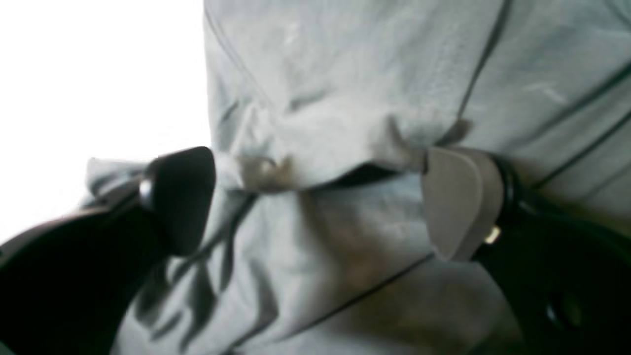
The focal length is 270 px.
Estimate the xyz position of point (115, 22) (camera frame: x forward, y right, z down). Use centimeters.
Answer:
(17.7, -13.8, -10.6)

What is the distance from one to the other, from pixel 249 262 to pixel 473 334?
0.096 meters

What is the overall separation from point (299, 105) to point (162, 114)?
10.6 cm

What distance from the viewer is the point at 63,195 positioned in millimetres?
229

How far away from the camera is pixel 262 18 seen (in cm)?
13.5

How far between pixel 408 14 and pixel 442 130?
55 millimetres

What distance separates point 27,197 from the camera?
262mm

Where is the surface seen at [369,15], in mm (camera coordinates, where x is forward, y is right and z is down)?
(117, 22, -72)

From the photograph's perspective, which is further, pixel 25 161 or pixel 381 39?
pixel 25 161

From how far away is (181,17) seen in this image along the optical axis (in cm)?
15.3

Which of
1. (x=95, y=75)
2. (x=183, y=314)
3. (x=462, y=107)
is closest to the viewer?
(x=462, y=107)

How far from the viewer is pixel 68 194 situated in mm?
226

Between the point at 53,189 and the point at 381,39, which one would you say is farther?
the point at 53,189

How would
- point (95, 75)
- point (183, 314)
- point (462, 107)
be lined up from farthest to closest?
point (95, 75) → point (183, 314) → point (462, 107)

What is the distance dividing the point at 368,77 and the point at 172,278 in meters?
0.138

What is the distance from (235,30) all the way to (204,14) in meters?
0.022

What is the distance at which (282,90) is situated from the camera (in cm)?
11.4

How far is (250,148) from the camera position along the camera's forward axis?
119mm

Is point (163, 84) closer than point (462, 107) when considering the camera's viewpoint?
No

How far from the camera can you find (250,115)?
0.121m

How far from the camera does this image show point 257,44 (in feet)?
0.445

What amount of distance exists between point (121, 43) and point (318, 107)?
0.527 ft

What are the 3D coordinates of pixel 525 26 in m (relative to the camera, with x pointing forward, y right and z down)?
(0.098, 0.076, -0.057)
